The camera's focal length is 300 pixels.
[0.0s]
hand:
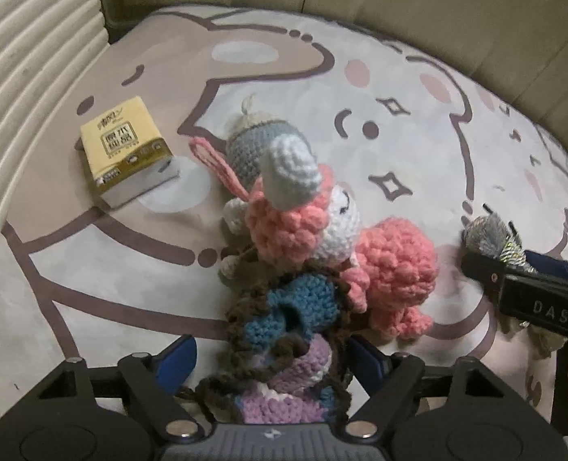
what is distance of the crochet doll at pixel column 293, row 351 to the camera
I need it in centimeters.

10.3 centimetres

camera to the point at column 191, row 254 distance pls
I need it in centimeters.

16.5 centimetres

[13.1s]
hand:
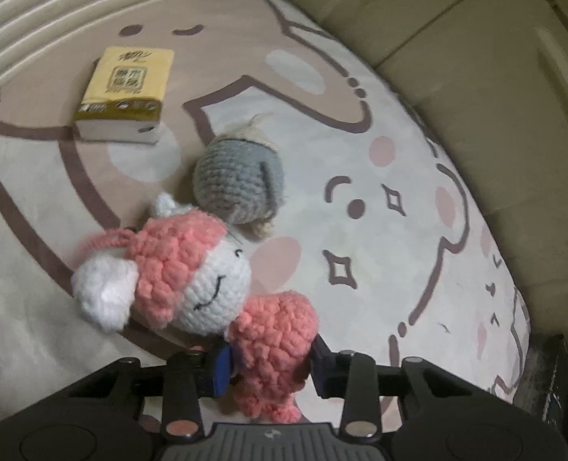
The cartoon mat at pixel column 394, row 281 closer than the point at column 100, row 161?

No

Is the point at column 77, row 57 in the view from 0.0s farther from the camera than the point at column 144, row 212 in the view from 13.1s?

Yes

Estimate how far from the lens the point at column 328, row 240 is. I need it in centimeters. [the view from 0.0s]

11.8 centimetres

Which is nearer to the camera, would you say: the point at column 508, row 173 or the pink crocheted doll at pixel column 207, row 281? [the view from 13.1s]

The pink crocheted doll at pixel column 207, row 281

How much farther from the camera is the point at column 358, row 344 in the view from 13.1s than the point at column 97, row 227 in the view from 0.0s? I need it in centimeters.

4.1 centimetres

